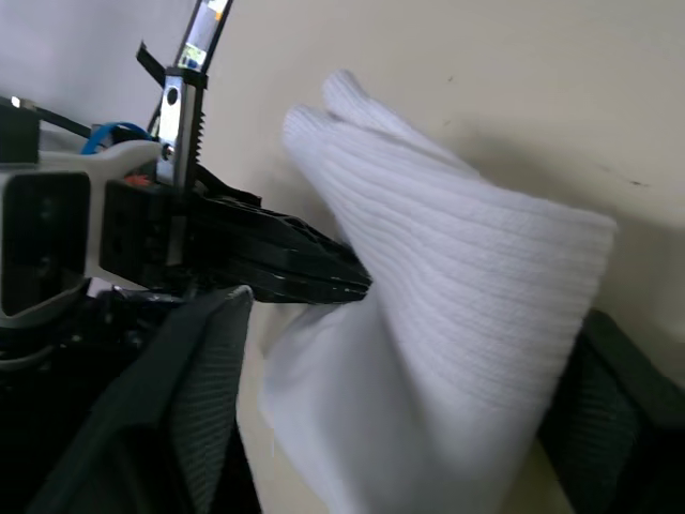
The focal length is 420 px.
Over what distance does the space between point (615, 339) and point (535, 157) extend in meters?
0.055

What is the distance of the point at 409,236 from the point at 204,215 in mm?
103

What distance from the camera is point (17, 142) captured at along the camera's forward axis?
0.126m

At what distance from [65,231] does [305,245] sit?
0.085 metres

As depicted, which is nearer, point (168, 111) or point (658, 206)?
point (658, 206)

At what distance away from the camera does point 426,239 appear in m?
0.076

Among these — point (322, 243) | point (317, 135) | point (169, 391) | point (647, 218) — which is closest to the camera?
point (169, 391)

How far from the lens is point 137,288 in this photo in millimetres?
165

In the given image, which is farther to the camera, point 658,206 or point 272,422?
point 272,422

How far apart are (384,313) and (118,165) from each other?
130 millimetres

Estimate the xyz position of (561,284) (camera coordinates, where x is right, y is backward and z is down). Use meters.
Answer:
(0.034, -0.065, 0.004)

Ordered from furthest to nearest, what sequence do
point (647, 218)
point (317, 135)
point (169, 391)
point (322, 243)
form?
point (322, 243)
point (317, 135)
point (647, 218)
point (169, 391)

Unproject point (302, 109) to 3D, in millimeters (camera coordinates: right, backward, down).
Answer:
(-11, -123, -43)

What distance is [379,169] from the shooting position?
0.089 metres

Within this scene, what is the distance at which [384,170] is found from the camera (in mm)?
87

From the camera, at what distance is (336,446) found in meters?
0.090

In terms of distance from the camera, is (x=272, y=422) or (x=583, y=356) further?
(x=272, y=422)

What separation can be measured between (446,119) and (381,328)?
8.0 centimetres

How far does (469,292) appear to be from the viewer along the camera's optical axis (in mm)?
68

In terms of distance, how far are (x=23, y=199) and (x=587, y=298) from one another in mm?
151

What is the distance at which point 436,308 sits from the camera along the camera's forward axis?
7.2 centimetres

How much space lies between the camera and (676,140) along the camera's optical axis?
83mm

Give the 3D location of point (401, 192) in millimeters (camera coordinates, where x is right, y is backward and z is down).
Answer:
(12, -83, -12)
